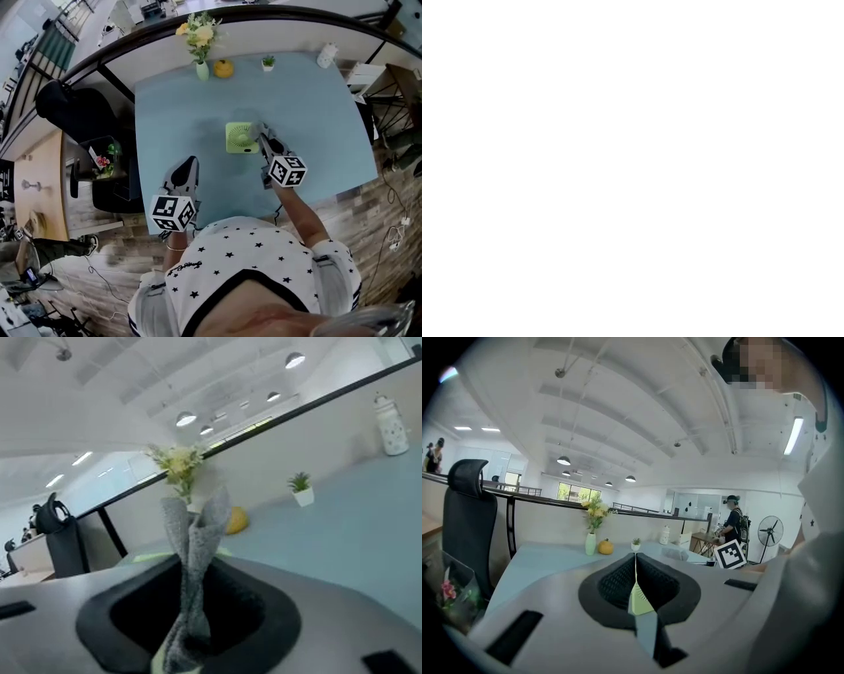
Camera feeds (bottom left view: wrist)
- What distance is the point at (185, 371) from the camera at?
(A) 2.29m
(B) 5.18m
(C) 3.44m
- (C)
- Depth to the point at (334, 406), please.
(A) 0.46m
(B) 0.32m
- (A)
- What's the depth to the point at (104, 429)?
(A) 6.45m
(B) 3.01m
- (B)
- Estimate depth: the point at (170, 437).
(A) 5.94m
(B) 3.80m
(C) 2.43m
(D) 1.56m
- (A)
